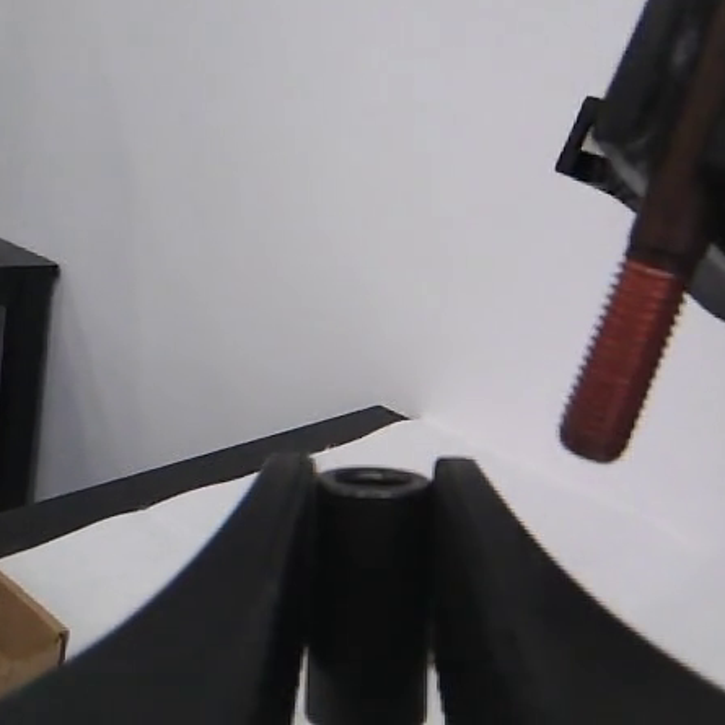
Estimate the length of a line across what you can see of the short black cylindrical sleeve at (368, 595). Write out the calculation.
Physical size ≈ 1.5 cm
Opposite edges: (311, 593), (428, 599)
Apparent size = √((428 - 311)² + (599 - 593)²) = 117 px
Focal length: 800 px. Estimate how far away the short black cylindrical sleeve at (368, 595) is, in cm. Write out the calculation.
Distance = focal length · physical size / apparent size = 800 · 1.5 / 117 = 10.3 cm
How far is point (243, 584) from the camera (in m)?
0.080
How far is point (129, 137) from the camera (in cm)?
126.7
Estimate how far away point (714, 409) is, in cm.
74.8
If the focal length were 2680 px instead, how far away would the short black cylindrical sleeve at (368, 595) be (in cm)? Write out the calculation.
Distance = focal length · physical size / apparent size = 2680 · 1.5 / 117 = 34.4 cm
